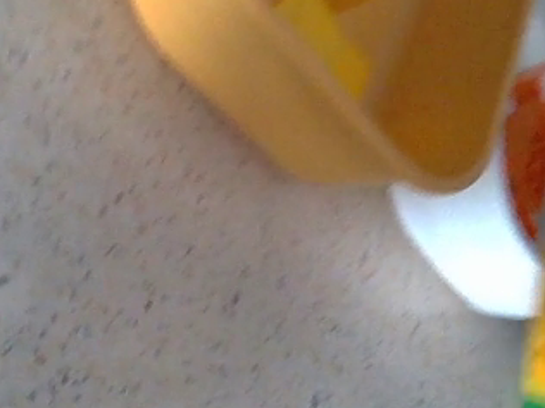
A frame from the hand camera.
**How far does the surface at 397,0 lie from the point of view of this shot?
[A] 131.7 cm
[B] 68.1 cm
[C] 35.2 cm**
C

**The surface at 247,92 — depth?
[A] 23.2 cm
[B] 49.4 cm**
A

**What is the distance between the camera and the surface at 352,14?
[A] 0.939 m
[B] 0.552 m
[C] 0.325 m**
C

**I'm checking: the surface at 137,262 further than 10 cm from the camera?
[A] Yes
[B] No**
A

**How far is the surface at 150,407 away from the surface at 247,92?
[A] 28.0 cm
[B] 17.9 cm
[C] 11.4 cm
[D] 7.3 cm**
C

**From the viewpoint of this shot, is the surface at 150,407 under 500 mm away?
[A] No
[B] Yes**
B

